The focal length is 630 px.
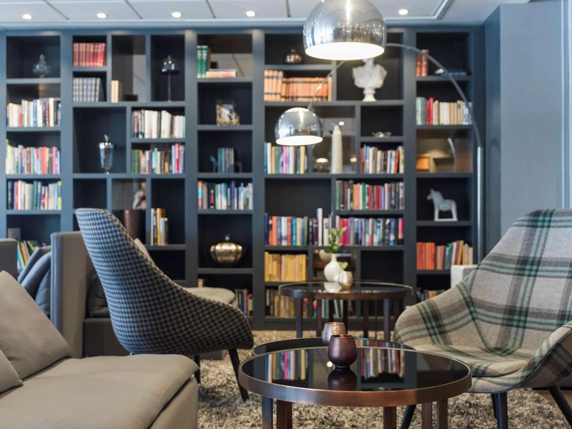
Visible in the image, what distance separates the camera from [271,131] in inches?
226

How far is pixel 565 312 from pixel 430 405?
1.14 meters

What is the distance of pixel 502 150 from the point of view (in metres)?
4.99

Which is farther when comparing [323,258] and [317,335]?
[323,258]

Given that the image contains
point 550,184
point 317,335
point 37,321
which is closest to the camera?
point 37,321

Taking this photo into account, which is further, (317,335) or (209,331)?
(317,335)

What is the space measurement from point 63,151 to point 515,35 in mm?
3871

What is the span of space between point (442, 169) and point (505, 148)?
692 mm

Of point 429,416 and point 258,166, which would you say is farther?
point 258,166

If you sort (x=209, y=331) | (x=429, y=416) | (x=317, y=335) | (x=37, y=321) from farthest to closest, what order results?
1. (x=317, y=335)
2. (x=209, y=331)
3. (x=37, y=321)
4. (x=429, y=416)

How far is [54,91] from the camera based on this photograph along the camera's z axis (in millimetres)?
5809

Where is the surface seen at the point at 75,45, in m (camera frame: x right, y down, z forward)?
(-1.83, -1.47, 5.45)

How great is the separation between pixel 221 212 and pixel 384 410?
12.0 ft

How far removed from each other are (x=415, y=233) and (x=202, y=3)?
256 centimetres

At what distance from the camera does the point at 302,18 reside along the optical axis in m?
5.27

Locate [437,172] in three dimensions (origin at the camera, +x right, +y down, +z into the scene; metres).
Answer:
(1.30, -0.36, 5.41)

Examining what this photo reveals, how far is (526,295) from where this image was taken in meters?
2.79

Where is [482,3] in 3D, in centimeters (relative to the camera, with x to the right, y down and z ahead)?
(151, -163, 488)

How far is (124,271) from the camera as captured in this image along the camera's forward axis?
273 centimetres

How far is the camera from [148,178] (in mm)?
5405

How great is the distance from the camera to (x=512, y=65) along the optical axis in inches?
195

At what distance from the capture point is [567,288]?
8.72 ft

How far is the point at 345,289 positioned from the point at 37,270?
66.7 inches
